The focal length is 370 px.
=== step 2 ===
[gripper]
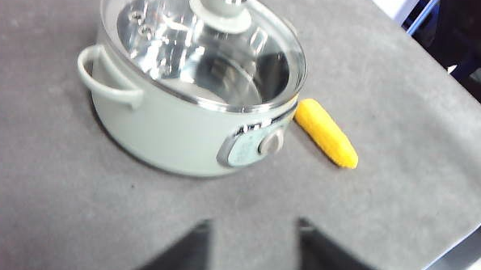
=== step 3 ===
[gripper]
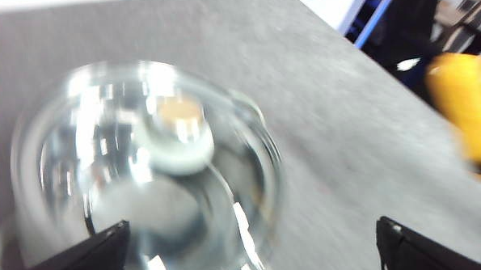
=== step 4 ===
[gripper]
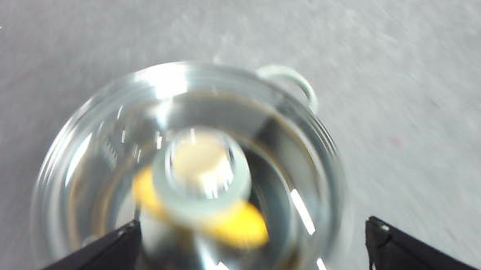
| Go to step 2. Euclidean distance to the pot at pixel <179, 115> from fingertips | 0.247 m |
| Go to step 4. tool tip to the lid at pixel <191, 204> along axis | 0.118 m |
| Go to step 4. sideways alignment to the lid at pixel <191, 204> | Left 0.045 m |
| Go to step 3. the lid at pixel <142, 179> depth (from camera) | 0.388 m |
